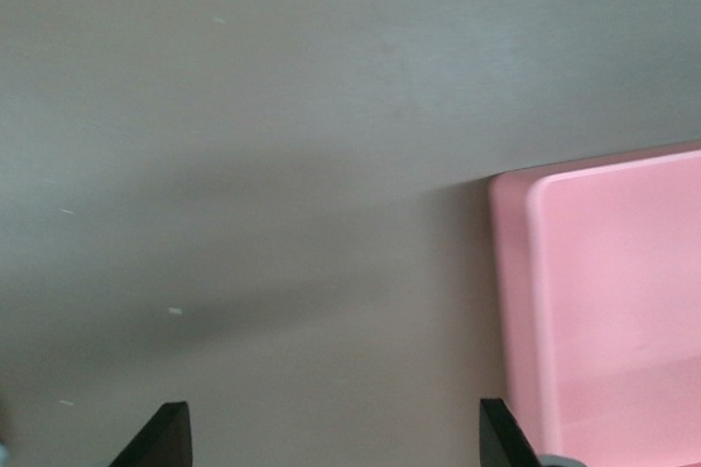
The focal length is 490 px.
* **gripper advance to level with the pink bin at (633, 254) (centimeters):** 24.3
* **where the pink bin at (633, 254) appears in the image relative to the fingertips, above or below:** above
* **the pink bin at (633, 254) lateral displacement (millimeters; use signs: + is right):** +235
